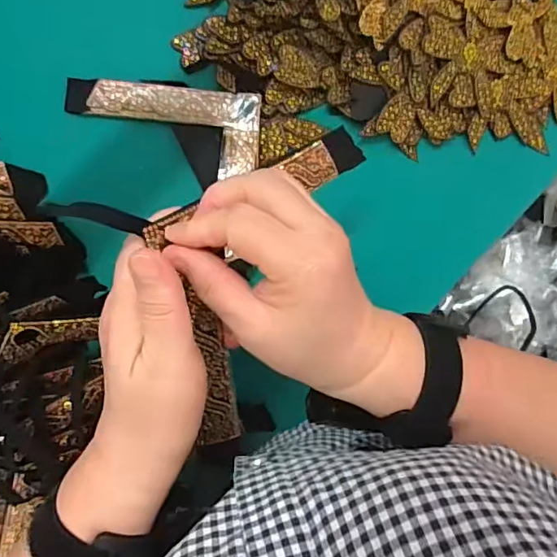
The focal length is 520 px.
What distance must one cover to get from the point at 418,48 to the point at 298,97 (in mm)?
112

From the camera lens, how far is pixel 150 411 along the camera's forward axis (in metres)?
0.231

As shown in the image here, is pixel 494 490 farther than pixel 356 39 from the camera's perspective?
No

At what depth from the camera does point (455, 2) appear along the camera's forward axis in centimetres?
44.3

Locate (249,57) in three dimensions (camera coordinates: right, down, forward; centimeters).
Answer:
(-2.5, -19.3, 44.3)

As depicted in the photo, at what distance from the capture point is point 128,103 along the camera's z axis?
44.3cm

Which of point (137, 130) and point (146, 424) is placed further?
point (137, 130)

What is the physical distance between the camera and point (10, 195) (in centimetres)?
43.6

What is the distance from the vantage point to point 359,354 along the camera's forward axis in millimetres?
247

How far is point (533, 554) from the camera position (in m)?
0.172

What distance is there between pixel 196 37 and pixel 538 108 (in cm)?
32.1

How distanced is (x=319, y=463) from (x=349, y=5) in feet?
1.163

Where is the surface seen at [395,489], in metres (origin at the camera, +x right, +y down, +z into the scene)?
(0.046, 0.082, 0.204)

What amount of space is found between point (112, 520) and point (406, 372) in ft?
0.492

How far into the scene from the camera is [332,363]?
24.4 centimetres

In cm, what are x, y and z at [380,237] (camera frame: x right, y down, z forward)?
(9.9, -4.1, 49.7)

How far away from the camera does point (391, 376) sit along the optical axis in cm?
25.2

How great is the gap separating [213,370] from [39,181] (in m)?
0.272

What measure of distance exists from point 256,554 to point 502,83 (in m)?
0.440

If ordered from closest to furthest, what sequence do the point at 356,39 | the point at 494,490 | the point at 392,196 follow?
the point at 494,490
the point at 356,39
the point at 392,196

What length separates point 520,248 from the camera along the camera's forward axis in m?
0.847

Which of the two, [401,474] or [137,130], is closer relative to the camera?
[401,474]

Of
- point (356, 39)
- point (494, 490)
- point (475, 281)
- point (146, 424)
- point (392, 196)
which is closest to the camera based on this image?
point (494, 490)
